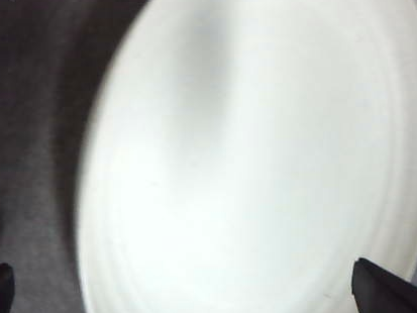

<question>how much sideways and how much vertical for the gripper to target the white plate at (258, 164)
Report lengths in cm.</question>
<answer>3.1 right, then 0.2 up</answer>
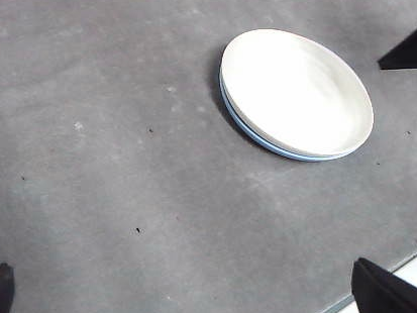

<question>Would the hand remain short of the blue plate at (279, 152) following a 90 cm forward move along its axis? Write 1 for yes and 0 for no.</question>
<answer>0</answer>
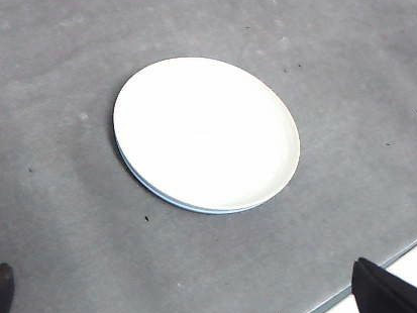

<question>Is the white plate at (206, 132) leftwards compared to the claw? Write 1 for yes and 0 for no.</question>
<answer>0</answer>
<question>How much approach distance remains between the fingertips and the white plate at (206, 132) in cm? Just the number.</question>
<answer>38.5</answer>
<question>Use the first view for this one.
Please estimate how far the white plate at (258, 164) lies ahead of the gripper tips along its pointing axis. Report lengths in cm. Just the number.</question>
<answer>7.9</answer>
